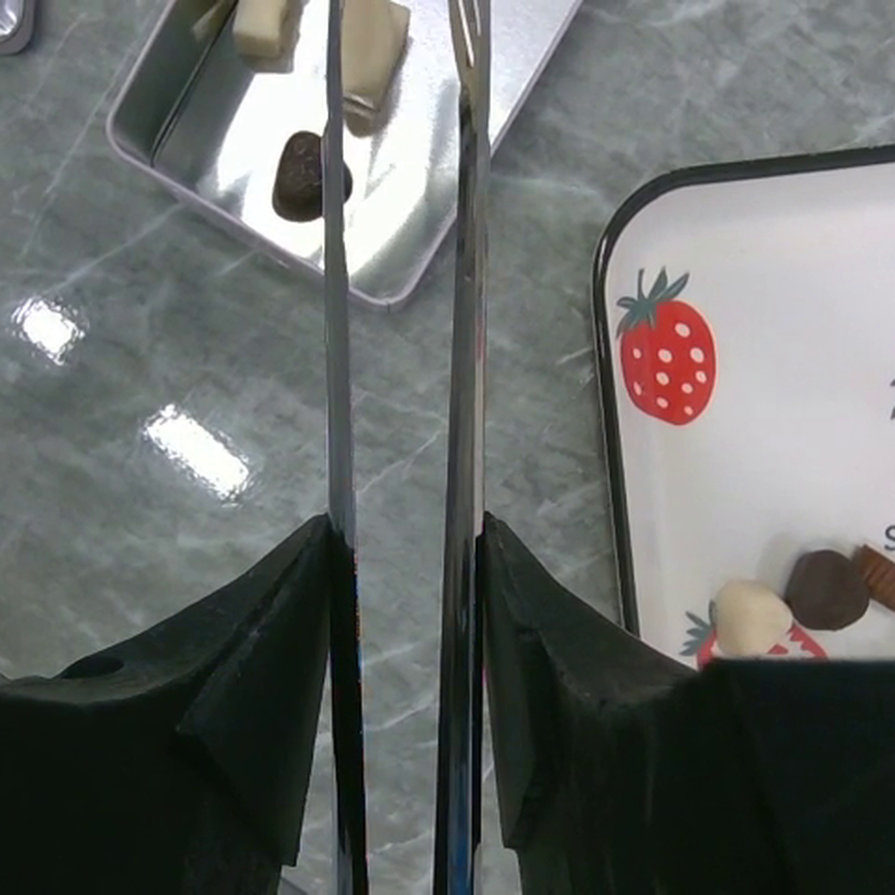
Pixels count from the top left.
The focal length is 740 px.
How far must you still advance to be level with the strawberry-printed tray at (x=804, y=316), in inches? Round it.
6in
How much left-right adjustment before the fingers are lined up with the strawberry-printed tray, in inches? Round it.
Right: 6in
